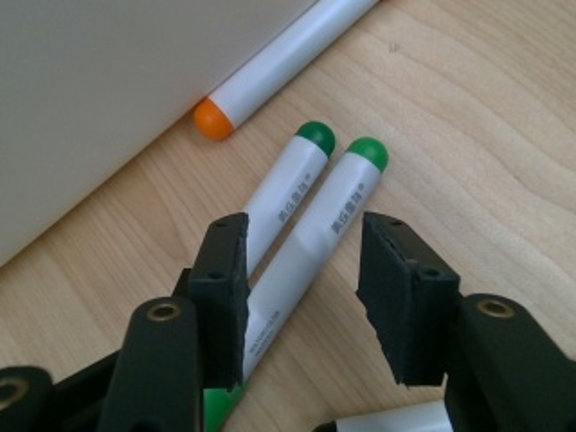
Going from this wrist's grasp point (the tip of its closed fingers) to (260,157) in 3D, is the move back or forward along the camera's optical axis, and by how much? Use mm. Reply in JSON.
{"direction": "forward", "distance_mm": 32}

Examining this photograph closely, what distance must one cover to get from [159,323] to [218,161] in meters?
0.090

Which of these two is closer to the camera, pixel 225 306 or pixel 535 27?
pixel 225 306

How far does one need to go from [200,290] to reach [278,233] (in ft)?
0.216

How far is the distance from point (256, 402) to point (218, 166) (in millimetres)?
82

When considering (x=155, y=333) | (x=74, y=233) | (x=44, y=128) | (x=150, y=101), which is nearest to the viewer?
(x=155, y=333)

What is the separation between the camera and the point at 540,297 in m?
0.130

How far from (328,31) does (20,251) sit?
14.0 cm

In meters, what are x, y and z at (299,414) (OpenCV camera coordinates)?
(0.004, 0.064, 0.125)

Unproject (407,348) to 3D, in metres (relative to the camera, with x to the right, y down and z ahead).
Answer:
(0.022, 0.024, 0.073)

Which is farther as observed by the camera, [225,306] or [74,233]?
[74,233]

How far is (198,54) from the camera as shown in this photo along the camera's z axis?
11.9 cm

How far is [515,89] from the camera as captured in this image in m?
0.146

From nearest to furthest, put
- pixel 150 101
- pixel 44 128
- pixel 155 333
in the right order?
pixel 155 333, pixel 44 128, pixel 150 101

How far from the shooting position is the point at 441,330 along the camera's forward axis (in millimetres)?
72

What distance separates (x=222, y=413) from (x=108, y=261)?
6.6 cm

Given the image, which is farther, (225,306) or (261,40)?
(261,40)

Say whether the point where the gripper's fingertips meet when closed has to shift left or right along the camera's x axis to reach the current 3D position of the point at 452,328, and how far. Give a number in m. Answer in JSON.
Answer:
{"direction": "right", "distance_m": 0.026}

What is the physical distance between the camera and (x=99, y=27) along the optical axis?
0.290ft

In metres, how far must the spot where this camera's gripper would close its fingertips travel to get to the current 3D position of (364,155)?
0.040

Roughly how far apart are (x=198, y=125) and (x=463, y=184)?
9.6 centimetres

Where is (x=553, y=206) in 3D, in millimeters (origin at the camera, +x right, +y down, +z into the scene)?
(90, -3, 136)

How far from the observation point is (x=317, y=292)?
0.133m

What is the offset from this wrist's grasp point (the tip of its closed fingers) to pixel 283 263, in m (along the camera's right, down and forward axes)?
(-0.005, 0.009, 0.013)

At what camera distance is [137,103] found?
0.116 m

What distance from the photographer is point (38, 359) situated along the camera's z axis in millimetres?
132

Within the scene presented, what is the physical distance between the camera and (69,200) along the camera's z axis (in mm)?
129
